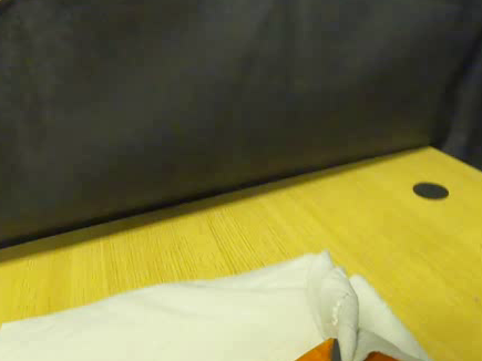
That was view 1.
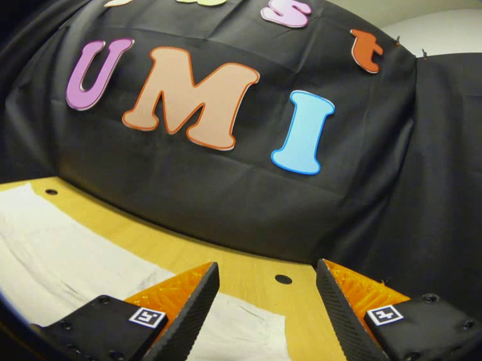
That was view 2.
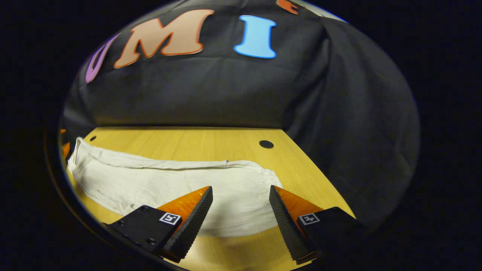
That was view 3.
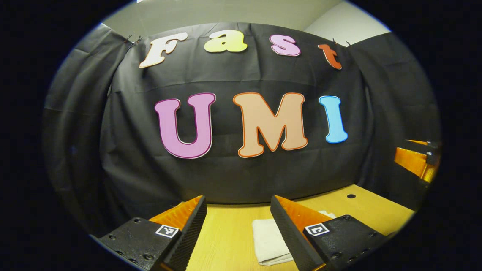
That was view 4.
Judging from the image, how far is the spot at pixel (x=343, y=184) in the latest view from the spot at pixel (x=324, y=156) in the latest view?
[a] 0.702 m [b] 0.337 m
[b]

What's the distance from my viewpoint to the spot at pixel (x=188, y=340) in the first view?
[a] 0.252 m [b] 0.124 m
[a]

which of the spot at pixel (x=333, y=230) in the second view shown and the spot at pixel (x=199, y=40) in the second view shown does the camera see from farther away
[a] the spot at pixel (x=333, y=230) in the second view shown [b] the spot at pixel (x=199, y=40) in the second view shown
[a]

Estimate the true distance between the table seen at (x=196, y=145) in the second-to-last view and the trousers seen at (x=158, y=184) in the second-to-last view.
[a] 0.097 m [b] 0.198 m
[b]

